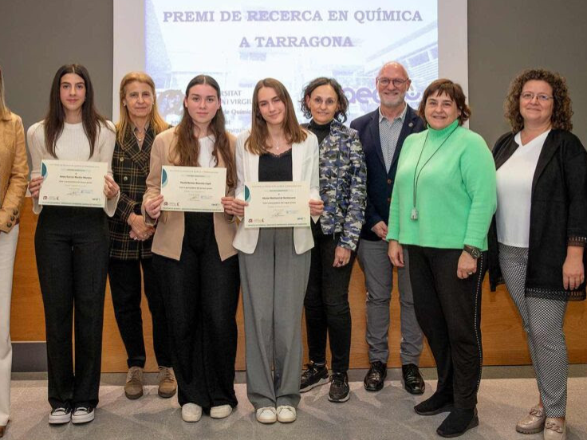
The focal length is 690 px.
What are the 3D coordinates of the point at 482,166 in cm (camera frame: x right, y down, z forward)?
(76, -21, 284)

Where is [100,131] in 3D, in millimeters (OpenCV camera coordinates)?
(-855, -393, 3028)

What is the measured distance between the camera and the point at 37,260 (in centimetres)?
296

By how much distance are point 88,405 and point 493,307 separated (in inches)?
89.6

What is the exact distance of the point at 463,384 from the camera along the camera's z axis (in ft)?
9.78

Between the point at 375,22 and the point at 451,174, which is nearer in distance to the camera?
the point at 451,174

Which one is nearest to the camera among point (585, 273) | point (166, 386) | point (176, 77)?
point (585, 273)

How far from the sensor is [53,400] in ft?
9.97

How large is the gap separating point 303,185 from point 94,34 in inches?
181

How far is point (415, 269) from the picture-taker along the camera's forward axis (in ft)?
10.0

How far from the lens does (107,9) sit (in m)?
6.70

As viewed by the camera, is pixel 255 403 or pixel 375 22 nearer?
pixel 255 403

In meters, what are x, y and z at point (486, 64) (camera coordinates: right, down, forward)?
(1.92, -1.54, 7.01)

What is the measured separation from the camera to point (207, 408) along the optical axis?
10.3 ft

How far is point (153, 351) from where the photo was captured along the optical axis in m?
3.88

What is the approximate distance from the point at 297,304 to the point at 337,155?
716 mm

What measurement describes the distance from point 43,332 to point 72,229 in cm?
125

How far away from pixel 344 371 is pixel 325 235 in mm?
702

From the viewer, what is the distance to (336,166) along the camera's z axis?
321cm

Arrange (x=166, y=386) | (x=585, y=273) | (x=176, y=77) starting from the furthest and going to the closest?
(x=176, y=77), (x=166, y=386), (x=585, y=273)

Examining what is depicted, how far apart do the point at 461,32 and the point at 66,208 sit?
493 centimetres

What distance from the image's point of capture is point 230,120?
255 inches

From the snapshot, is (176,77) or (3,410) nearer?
(3,410)
